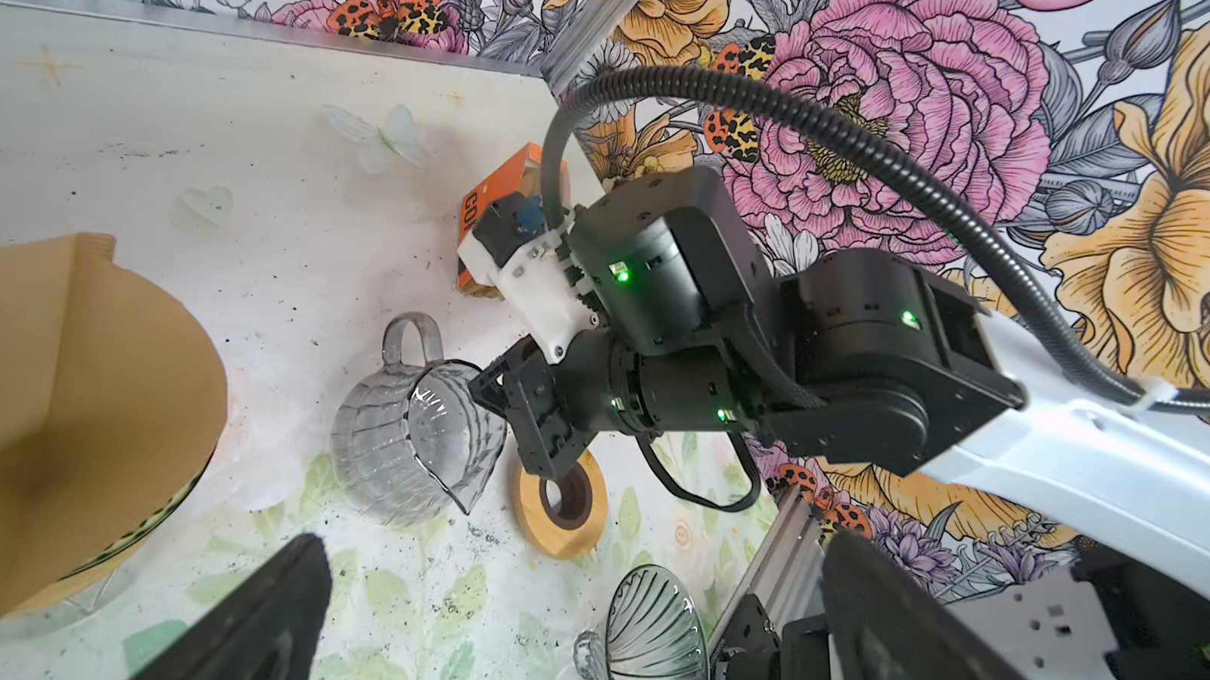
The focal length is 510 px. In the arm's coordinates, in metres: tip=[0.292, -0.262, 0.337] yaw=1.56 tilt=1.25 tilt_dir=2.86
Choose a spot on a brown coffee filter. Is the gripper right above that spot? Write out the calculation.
Brown coffee filter: at (29, 425)
Where the gripper would land: (221, 678)
Offset right in the picture ≈ -0.113 m
Offset up in the picture ≈ 0.060 m
Picture right, in the arm's axes = (cos(yaw), sin(yaw)) = (cos(1.56), sin(1.56)) = (0.011, 1.000)
Picture up, in the arm's axes = (-sin(yaw), cos(yaw)) = (-1.000, 0.011)
Move = offset right * picture right + offset up * picture up = -0.113 * (0.011, 1.000) + 0.060 * (-1.000, 0.011) = (-0.061, -0.112) m
Target = tip + move = (0.292, -0.262) + (-0.061, -0.112) = (0.231, -0.374) m
Distance to move = sqrt((-0.061)^2 + (-0.112)^2) = 0.128 m
Lined up (within 0.02 m)? 0.128 >= 0.02, so no
